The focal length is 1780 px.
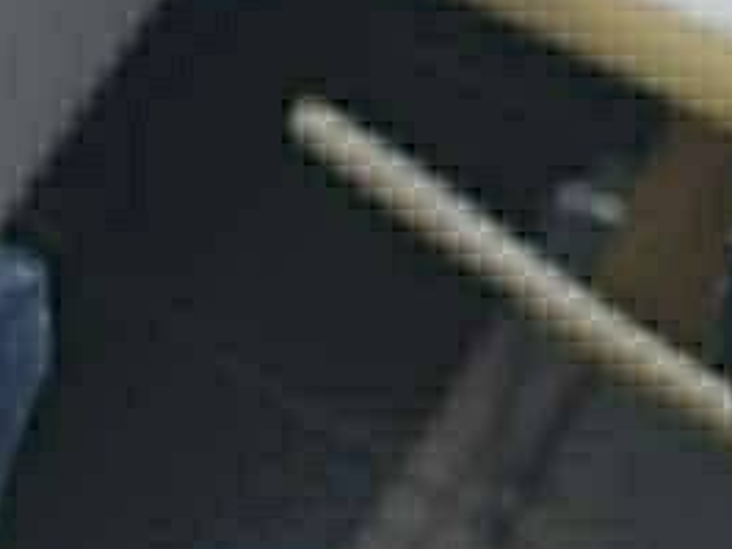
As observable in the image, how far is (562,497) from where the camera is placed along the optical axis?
119.0 cm

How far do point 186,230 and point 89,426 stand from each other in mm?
155

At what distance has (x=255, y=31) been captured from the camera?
1315 millimetres

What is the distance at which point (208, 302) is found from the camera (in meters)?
1.278

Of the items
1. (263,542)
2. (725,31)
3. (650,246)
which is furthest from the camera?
(263,542)

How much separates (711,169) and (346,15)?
0.525 meters

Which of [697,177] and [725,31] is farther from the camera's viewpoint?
[697,177]

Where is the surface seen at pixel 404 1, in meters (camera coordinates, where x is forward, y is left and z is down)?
(1.311, -0.028, -0.202)

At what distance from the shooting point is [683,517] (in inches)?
46.09

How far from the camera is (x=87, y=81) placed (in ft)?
3.791

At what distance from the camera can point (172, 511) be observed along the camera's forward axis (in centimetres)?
123.8

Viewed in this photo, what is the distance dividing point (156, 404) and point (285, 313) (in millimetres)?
110

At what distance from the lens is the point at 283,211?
1.287 meters

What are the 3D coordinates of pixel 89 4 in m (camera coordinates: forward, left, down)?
(1.104, 0.171, -0.168)

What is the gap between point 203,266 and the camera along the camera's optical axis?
1.286m

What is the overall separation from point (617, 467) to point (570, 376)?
7.0cm

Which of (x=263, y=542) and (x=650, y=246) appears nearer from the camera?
(x=650, y=246)

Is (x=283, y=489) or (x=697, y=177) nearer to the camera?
(x=697, y=177)

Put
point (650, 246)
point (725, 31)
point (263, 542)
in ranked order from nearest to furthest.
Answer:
point (725, 31)
point (650, 246)
point (263, 542)

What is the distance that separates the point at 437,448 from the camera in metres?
1.218

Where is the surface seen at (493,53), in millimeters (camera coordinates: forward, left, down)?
(1289, -92, -161)

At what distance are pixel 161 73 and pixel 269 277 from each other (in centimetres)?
17.5

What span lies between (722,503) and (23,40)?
21.07 inches
